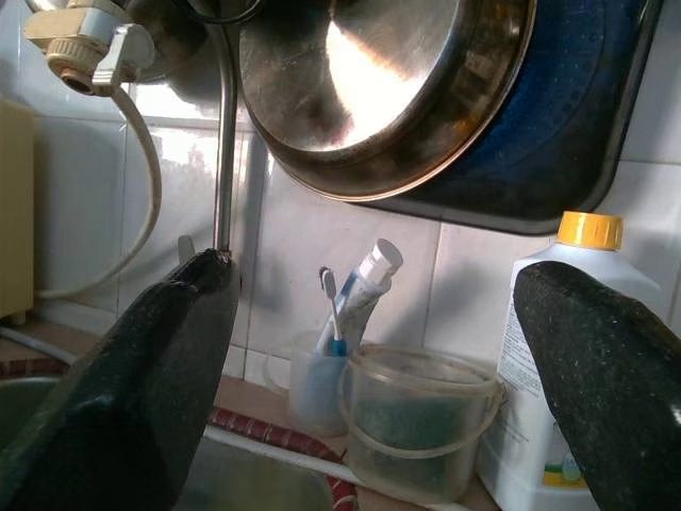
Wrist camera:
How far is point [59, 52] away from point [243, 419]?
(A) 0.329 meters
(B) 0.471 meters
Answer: (A)
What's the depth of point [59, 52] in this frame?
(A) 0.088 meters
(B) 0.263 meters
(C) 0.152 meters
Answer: (B)
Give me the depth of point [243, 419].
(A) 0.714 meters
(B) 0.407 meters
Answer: (B)
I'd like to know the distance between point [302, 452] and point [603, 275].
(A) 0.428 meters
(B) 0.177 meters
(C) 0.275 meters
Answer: (C)
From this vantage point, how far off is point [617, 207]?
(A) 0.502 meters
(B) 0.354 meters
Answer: (B)
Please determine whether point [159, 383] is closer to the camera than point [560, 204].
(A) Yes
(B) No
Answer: (A)
